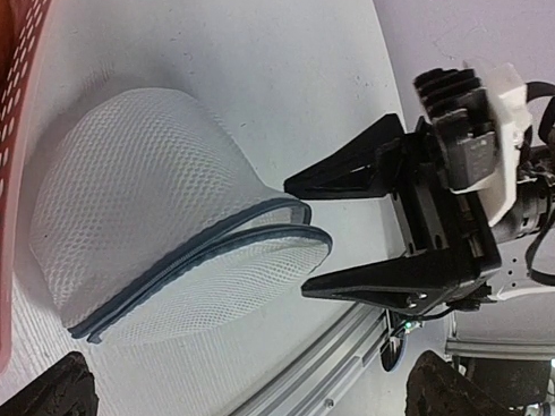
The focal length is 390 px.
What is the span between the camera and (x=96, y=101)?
0.25m

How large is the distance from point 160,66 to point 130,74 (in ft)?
0.10

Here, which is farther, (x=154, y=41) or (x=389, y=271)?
(x=154, y=41)

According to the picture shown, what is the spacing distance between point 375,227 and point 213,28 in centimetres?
36.4

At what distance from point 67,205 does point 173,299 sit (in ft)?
0.27

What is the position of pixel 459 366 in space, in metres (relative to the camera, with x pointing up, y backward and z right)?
(-0.389, -0.820, 0.442)

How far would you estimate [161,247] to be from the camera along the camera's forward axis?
0.17m

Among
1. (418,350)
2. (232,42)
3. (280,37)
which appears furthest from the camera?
(418,350)

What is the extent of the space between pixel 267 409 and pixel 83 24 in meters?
0.38

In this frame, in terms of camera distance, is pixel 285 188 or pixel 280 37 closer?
pixel 285 188

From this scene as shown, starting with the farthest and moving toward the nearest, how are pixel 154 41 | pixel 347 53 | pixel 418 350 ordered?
1. pixel 418 350
2. pixel 347 53
3. pixel 154 41

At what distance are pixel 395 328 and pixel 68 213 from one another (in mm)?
513

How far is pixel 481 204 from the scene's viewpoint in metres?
0.19

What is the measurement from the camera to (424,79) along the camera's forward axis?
13.1 centimetres

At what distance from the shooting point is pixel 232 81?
35.8 cm

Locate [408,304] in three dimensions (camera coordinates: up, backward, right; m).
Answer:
(-0.056, -0.210, 0.075)

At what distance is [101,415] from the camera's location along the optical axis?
9.27 inches

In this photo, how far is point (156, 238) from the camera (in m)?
0.17

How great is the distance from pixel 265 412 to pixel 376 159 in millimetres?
272

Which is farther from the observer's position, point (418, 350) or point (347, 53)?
point (418, 350)

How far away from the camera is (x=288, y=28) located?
43.3 cm

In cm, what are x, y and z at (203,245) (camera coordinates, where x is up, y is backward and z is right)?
(-1.7, -16.9, -3.3)

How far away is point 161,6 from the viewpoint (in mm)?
296
